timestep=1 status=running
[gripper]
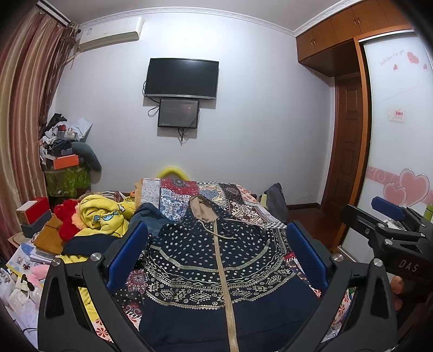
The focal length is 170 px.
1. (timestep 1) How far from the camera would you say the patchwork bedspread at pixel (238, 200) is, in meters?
Roughly 0.99 m.
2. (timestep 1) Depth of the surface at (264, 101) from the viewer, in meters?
Roughly 1.71 m.
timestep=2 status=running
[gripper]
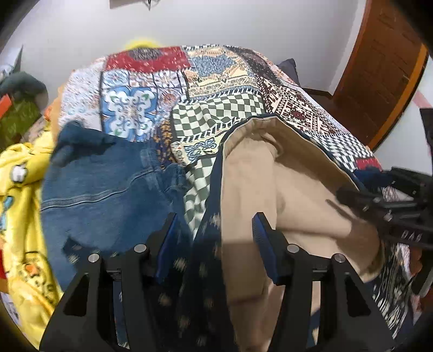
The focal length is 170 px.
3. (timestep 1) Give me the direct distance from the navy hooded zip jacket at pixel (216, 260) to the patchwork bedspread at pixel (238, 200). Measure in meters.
Roughly 0.55 m.
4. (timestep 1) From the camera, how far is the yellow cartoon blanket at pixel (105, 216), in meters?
Roughly 0.54 m.
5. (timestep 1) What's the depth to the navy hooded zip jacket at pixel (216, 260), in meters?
Roughly 0.47 m.
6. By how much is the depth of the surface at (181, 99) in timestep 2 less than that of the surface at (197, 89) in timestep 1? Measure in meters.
1.17 m.
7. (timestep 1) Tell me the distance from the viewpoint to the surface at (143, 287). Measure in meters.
Roughly 0.35 m.
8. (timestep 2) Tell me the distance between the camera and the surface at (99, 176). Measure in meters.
Roughly 0.22 m.
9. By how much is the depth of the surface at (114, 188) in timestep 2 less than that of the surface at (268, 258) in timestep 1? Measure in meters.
0.26 m.
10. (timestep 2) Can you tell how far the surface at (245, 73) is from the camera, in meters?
Roughly 0.34 m.
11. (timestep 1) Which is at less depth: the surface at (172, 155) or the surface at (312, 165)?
The surface at (172, 155).
